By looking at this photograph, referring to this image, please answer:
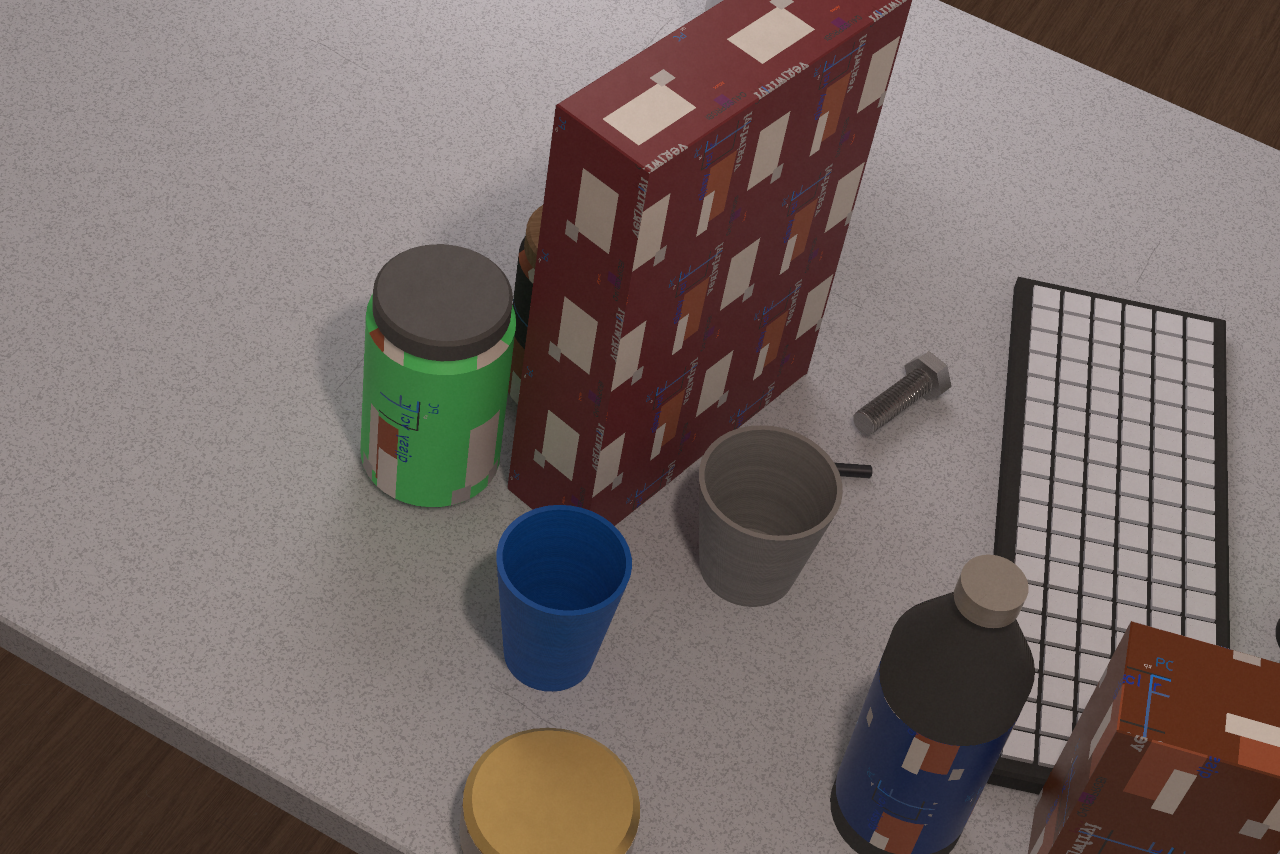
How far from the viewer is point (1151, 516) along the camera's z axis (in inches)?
47.64

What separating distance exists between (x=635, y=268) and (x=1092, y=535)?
0.35m

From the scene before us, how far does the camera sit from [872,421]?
48.15 inches

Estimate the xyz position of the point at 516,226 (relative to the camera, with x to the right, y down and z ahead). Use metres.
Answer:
(-0.075, -0.122, 1.312)

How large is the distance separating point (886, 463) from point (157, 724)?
43.0 centimetres

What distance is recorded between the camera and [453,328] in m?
1.07

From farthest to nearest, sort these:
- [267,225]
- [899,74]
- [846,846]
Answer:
[899,74] → [267,225] → [846,846]

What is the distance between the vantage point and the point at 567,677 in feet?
3.58

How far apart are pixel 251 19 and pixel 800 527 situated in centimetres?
52.6

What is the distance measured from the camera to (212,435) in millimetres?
1181

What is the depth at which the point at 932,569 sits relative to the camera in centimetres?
118.4

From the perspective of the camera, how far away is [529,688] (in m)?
1.10

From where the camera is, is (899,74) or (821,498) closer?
(821,498)

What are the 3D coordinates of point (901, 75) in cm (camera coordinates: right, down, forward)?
(17.6, -23.7, 144.8)

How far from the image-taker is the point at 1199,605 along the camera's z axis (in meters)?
1.17

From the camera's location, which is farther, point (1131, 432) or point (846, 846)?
point (1131, 432)

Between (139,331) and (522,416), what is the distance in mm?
245
